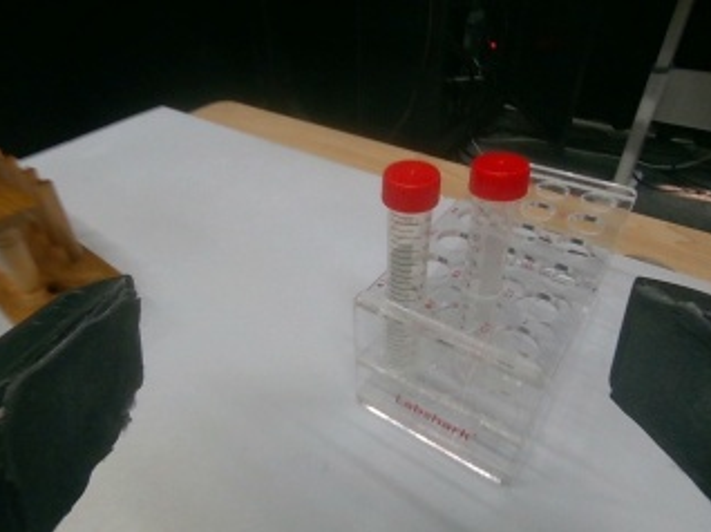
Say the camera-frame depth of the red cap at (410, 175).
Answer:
6.7 inches
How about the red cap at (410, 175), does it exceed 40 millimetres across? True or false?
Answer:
False
